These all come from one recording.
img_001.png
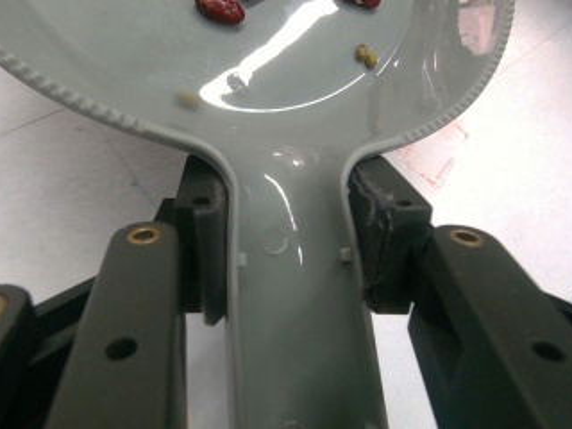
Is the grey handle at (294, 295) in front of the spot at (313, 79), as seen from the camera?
Yes
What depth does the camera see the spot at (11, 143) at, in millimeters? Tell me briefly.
About 139 millimetres from the camera.
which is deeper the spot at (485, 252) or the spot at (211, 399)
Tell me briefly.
The spot at (211, 399).
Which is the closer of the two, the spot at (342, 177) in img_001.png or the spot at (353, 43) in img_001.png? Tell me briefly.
The spot at (342, 177) in img_001.png is closer.
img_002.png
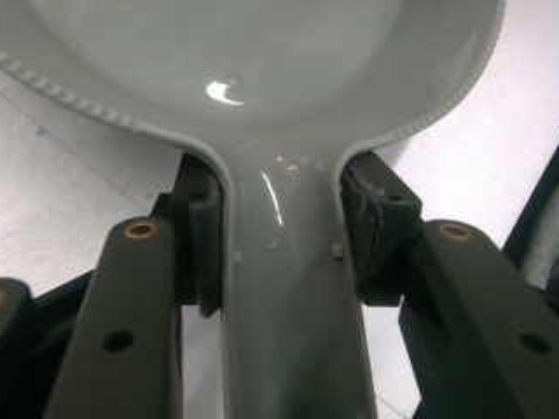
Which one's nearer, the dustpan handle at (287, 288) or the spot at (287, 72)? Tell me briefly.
The dustpan handle at (287, 288) is closer.
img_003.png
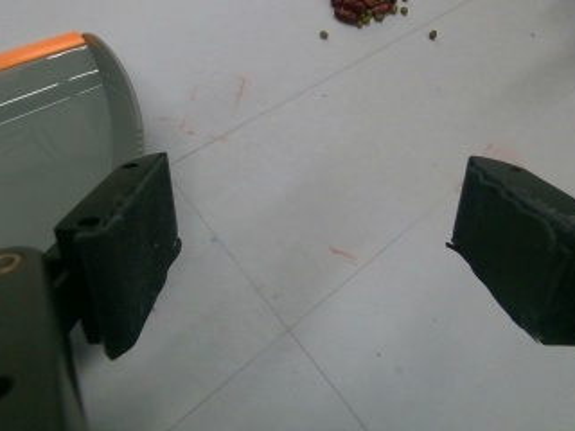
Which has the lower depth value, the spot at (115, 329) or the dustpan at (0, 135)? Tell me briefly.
the spot at (115, 329)
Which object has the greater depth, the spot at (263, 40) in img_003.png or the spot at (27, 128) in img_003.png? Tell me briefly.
The more distant is the spot at (263, 40) in img_003.png.
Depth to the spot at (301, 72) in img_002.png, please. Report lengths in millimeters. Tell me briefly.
Somewhere near 120 millimetres.
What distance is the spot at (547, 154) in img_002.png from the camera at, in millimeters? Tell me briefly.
It's 179 millimetres away.
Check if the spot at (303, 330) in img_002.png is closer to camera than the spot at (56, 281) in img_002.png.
Yes
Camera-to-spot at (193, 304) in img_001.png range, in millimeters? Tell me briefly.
Close to 78 millimetres.
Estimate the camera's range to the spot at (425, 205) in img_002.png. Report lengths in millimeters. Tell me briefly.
That's 152 millimetres.
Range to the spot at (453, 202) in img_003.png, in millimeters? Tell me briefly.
Roughly 195 millimetres from the viewpoint.
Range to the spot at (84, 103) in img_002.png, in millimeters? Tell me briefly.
About 72 millimetres from the camera.
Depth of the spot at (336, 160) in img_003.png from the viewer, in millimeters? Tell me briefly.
Depth: 196 millimetres.
